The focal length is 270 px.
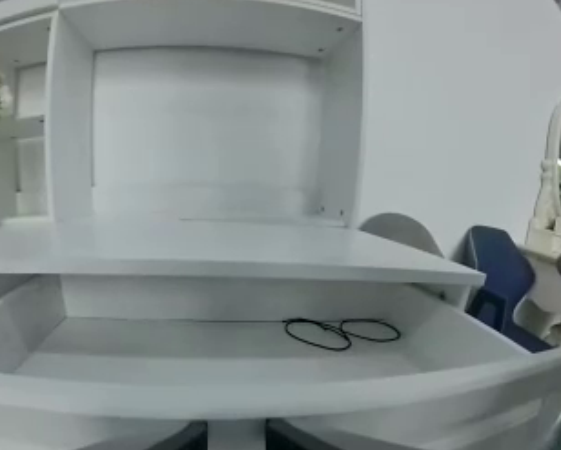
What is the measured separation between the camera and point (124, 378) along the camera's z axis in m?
0.224

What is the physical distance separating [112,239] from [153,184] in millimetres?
497

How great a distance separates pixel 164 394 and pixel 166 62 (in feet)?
3.013

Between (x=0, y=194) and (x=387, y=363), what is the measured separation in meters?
1.005

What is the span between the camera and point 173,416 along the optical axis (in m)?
0.090

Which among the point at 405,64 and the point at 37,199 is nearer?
the point at 37,199

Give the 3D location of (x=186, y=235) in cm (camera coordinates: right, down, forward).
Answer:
(-13.3, 1.3, 38.1)

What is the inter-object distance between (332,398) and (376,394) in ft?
0.074

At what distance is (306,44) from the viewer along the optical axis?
77.1 cm

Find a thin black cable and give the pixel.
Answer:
(345, 330)

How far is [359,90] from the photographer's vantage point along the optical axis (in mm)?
661

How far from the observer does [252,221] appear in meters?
0.664

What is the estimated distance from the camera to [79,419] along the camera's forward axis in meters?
0.080

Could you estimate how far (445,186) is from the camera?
3.390 ft

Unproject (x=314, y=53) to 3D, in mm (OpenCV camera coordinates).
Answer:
(111, -523, 821)

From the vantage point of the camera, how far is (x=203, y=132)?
2.649 feet

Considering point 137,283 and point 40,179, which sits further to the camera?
point 40,179

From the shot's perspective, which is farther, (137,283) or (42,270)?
(137,283)
